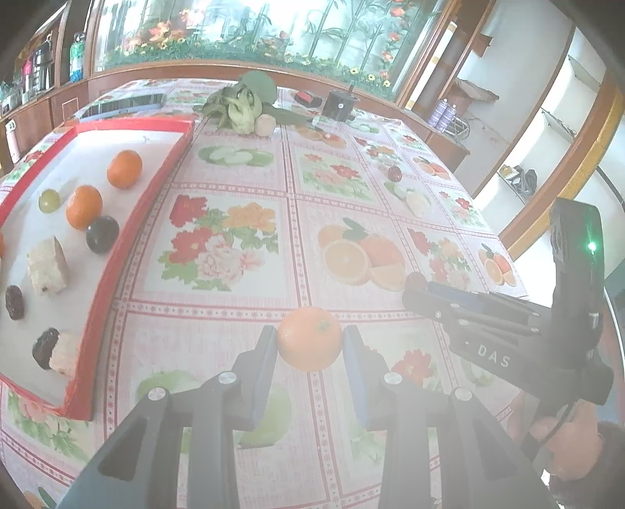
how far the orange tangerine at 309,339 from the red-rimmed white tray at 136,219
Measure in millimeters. I'd say 136 millimeters.
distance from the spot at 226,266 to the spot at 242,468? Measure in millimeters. It comes to 127 millimeters.
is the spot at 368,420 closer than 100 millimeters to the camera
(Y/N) Y
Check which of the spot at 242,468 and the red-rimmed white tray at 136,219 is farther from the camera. I think the red-rimmed white tray at 136,219.
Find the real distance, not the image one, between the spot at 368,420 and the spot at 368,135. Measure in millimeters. 505 millimeters or so.
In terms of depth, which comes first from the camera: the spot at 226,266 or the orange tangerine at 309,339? The closer one is the orange tangerine at 309,339.
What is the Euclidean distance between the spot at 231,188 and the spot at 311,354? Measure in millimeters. 168 millimeters or so.
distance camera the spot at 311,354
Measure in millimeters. It's about 104 millimeters away.
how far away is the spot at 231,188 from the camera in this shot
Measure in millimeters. Its depth is about 205 millimeters.
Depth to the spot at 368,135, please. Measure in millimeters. It's 434 millimeters away.
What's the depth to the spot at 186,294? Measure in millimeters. 137 millimeters or so.
